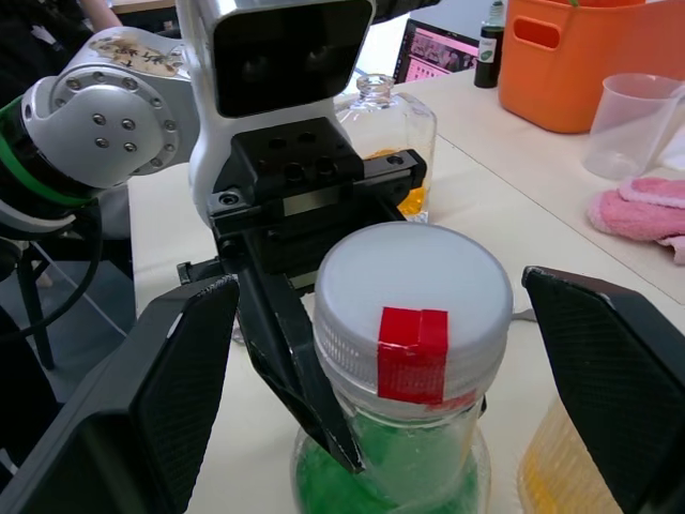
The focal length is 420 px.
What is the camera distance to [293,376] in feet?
0.325

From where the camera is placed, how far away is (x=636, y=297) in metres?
0.072

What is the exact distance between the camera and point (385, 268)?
8.5 cm

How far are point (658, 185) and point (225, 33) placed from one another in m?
0.430

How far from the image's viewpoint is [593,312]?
74 mm

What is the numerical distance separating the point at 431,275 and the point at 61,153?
0.609ft

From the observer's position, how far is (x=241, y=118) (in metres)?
0.132

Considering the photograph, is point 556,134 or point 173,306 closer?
point 173,306

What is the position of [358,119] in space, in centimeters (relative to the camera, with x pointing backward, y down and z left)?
(-32.4, -10.3, -1.3)

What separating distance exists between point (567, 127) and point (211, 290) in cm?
57.0

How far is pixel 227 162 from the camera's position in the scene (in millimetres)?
142

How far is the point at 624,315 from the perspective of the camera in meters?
0.068

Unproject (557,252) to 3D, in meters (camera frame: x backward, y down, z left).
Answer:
(-0.370, -0.001, -0.190)

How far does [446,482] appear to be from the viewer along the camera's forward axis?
102mm

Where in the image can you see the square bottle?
(391, 129)

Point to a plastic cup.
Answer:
(626,122)

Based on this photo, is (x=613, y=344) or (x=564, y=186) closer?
(x=613, y=344)

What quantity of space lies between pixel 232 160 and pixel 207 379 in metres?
0.082

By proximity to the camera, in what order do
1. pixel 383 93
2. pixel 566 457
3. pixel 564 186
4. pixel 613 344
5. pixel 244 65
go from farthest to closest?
1. pixel 564 186
2. pixel 383 93
3. pixel 566 457
4. pixel 244 65
5. pixel 613 344
